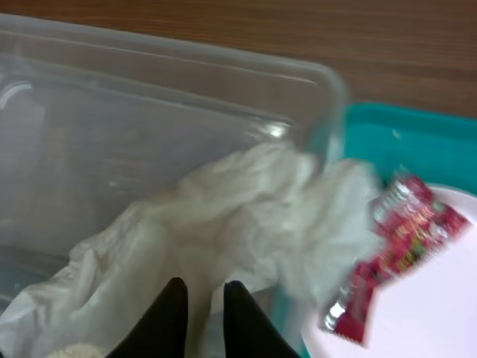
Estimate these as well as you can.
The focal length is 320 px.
Nudging the red snack wrapper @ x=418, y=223 sideways with fingers on its left side in the camera's view: away from the gripper or toward the gripper?
away from the gripper
From the camera's view, which way, left or right, would the red snack wrapper need to slide to meet the gripper?
left
